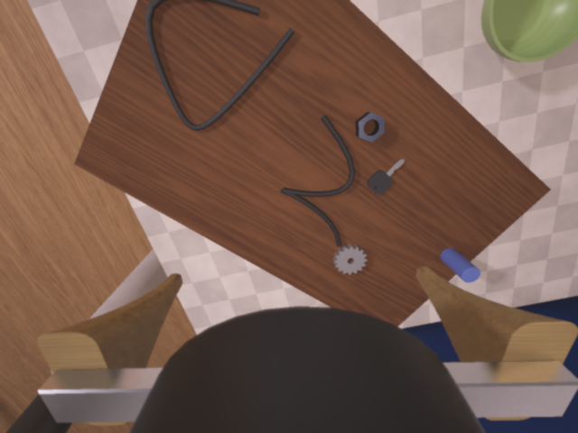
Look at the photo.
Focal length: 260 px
The bowl at (529, 27) has a depth from the camera of 0.24 m.
The depth at the cylinder at (461, 265) is 0.31 m.
Out of the gear at (349, 253) and the spot at (117, 252), the one further from the camera is the spot at (117, 252).
In camera coordinates, the spot at (256, 115) has a depth of 0.27 m.
The distance separating the spot at (401, 133) and the key at (383, 179) is roughly 0.05 m.
Out of the spot at (37, 200) and the key at (383, 179), the one further from the camera is the spot at (37, 200).
Going straight from the nut at (377, 129) to the bowl at (529, 27) covers 0.16 m.
Along the camera's viewing axis, the nut at (377, 129) is 0.27 m out.
